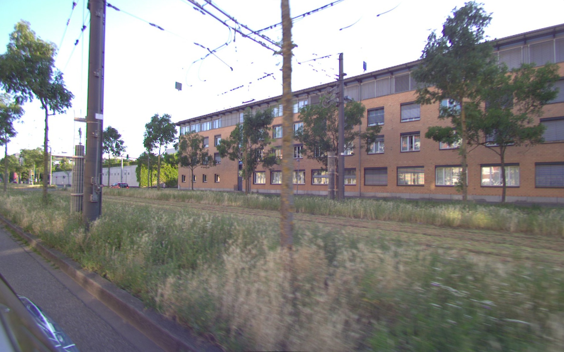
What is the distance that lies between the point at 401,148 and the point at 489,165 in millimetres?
7981

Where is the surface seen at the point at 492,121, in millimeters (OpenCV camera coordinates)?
(12955, -3161, 17704)

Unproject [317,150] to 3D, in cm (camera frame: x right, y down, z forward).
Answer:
(381, -229, 2798)

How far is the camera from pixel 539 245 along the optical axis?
23.1 feet

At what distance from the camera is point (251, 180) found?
46.4 metres

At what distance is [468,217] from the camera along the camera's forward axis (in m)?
10.00

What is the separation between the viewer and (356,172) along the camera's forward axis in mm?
34636

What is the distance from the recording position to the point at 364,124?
34.3m

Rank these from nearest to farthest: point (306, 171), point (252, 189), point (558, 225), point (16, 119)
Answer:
point (558, 225) → point (16, 119) → point (306, 171) → point (252, 189)

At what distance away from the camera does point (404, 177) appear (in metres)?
31.3

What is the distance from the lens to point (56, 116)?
41.5 feet

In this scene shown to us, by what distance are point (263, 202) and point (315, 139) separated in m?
15.7

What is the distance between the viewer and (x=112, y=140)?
3823cm

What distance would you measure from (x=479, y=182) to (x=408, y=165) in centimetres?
637

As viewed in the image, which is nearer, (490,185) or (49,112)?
(49,112)

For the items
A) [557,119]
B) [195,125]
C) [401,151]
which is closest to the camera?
[557,119]

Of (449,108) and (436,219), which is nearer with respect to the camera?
(436,219)

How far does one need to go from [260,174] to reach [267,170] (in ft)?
29.5

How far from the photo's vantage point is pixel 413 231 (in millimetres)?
8899

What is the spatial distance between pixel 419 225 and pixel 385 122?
80.5 feet

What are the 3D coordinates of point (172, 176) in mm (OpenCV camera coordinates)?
(-28562, 279, 79677)

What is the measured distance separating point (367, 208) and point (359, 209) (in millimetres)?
647

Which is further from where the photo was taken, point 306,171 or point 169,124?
point 306,171
